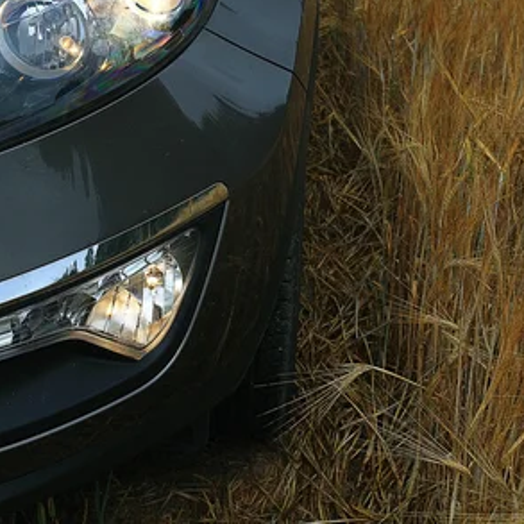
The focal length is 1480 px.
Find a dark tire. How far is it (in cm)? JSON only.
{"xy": [272, 356], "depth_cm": 237.5}
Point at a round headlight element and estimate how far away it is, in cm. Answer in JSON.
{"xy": [43, 33], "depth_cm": 200.1}
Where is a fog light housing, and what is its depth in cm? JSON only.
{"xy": [70, 317], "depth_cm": 195.7}
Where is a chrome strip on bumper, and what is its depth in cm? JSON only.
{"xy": [56, 270], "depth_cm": 190.7}
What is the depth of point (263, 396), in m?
2.402
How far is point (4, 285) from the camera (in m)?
1.883
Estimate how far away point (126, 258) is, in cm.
196.4
